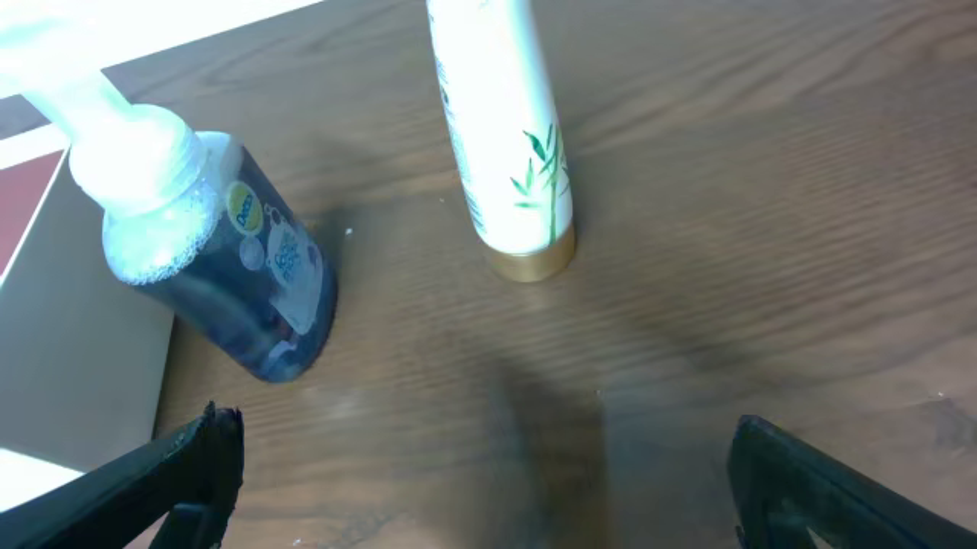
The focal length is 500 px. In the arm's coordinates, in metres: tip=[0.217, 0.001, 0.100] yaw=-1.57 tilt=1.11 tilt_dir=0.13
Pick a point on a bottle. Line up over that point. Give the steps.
Bottle: pixel (229, 260)
Where the gripper would land: below the image
Gap right in the image ≈ -0.113 m
Gap up in the image ≈ 0.093 m
Image right, in the arm's axes = (cos(yaw), sin(yaw)) = (cos(-1.57), sin(-1.57)) = (0.001, -1.000)
Image up, in the arm's axes = (-sin(yaw), cos(yaw)) = (1.000, 0.001)
Move = gap right · image right + gap up · image up = -0.113 · (0.001, -1.000) + 0.093 · (1.000, 0.001) = (0.093, 0.113) m
New position = tip + move = (0.217, 0.001) + (0.093, 0.113) = (0.310, 0.114) m
Length of the move = √(0.093² + 0.113²) = 0.146 m
Already lined up (within 0.02 m)? 0.146 ≥ 0.02, so no
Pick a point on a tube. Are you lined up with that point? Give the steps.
Tube: pixel (504, 138)
Where the gripper would land: below the image
Gap right in the image ≈ 0.002 m
Gap up in the image ≈ 0.122 m
Image right, in the arm's axes = (cos(yaw), sin(yaw)) = (cos(-1.57), sin(-1.57)) = (0.001, -1.000)
Image up, in the arm's axes = (-sin(yaw), cos(yaw)) = (1.000, 0.001)
Move = gap right · image right + gap up · image up = 0.002 · (0.001, -1.000) + 0.122 · (1.000, 0.001) = (0.122, -0.002) m
New position = tip + move = (0.217, 0.001) + (0.122, -0.002) = (0.339, -0.001) m
Length of the move = √(0.122² + (-0.002)²) = 0.122 m
Lined up (within 0.02 m)? 0.122 ≥ 0.02, so no
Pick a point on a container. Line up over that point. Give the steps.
Container: pixel (46, 351)
Where the gripper would land: below the image
Gap right in the image ≈ -0.204 m
Gap up in the image ≈ 0.070 m
Image right, in the arm's axes = (cos(yaw), sin(yaw)) = (cos(-1.57), sin(-1.57)) = (0.001, -1.000)
Image up, in the arm's axes = (-sin(yaw), cos(yaw)) = (1.000, 0.001)
Move = gap right · image right + gap up · image up = -0.204 · (0.001, -1.000) + 0.070 · (1.000, 0.001) = (0.070, 0.204) m
New position = tip + move = (0.217, 0.001) + (0.070, 0.204) = (0.287, 0.205) m
Length of the move = √(0.070² + 0.204²) = 0.216 m
Already lined up (within 0.02 m)? 0.216 ≥ 0.02, so no
